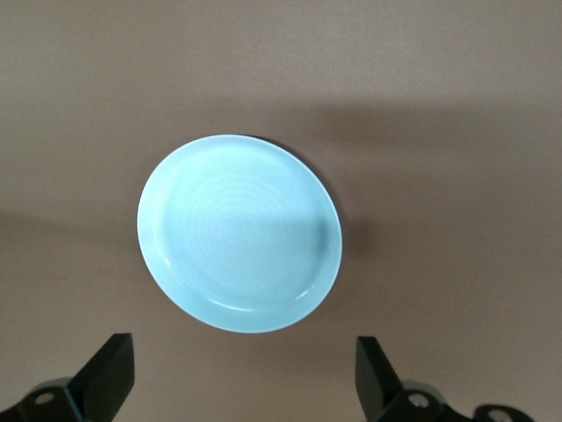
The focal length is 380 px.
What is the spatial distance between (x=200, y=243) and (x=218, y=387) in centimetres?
17.0

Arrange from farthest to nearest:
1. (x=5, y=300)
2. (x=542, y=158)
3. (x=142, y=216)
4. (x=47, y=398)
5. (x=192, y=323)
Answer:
(x=5, y=300) → (x=192, y=323) → (x=142, y=216) → (x=542, y=158) → (x=47, y=398)

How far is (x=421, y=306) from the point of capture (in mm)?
336

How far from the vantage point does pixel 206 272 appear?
0.365m

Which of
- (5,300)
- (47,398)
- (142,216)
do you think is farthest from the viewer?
(5,300)

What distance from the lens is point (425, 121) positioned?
289mm

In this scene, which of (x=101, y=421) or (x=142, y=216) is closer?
(x=101, y=421)

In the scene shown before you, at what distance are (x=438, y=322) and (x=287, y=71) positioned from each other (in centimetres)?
25.1

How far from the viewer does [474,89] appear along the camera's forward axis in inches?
10.85

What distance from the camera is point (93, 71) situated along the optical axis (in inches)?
12.78

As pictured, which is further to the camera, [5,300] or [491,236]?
[5,300]

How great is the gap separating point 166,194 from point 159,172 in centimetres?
2.1

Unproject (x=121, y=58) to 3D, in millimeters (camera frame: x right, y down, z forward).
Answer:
(-135, -130, 316)

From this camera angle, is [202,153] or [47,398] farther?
[202,153]

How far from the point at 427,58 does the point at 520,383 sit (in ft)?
0.965

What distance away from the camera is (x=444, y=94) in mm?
280

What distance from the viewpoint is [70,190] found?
367 millimetres

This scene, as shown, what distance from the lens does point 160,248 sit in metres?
0.358

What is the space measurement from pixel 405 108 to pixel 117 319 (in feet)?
1.168

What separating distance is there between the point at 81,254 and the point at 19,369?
209 millimetres

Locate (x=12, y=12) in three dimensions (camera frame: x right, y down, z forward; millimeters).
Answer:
(-234, -173, 321)

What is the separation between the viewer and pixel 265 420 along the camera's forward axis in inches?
16.21

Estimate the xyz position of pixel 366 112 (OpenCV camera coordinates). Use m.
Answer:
(0.066, -0.077, 0.294)
